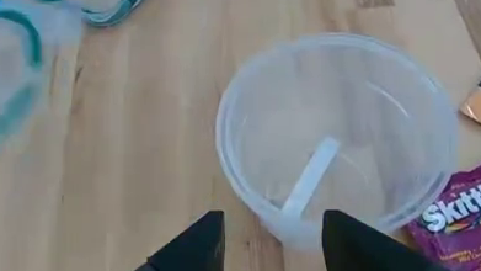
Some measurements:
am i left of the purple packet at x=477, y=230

Yes.

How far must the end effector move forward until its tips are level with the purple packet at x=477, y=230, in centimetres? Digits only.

10.9

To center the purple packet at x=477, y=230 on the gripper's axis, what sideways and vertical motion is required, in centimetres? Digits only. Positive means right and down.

12.9, 6.3

